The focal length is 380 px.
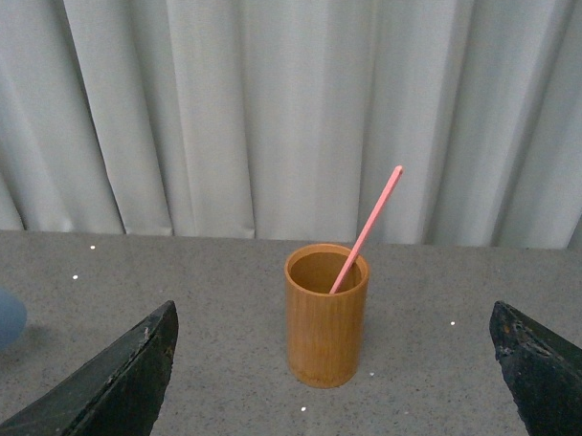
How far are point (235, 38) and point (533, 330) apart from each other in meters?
0.505

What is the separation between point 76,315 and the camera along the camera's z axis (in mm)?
491

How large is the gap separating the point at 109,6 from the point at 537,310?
0.669m

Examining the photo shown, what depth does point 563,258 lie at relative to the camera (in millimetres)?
589

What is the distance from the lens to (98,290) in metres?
0.531

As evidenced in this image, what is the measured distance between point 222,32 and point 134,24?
0.417 feet

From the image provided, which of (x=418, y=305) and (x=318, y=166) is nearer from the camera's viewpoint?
(x=418, y=305)

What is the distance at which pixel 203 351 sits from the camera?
1.434ft

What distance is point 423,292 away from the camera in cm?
52.3

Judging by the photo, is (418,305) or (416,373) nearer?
(416,373)

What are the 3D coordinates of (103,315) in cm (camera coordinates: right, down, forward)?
(-24.2, 12.6, 49.1)

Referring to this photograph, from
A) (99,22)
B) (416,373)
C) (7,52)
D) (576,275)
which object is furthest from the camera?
(576,275)

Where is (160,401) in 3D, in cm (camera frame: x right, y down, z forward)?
(-3.1, 4.3, 8.9)

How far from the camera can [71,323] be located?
47.8 centimetres

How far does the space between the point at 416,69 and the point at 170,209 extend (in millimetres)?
437

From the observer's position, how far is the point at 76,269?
573mm

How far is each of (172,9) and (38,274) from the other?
16.53 inches

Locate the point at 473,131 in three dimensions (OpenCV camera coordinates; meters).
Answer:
(0.276, -0.131, 0.574)

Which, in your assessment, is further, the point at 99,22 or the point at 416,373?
the point at 99,22

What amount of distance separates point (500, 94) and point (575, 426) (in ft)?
1.837

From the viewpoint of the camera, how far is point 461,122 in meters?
0.574

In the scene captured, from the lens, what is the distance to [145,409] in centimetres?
8.2

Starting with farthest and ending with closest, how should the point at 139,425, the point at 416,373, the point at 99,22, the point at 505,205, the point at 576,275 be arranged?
the point at 505,205 > the point at 576,275 > the point at 99,22 > the point at 416,373 > the point at 139,425
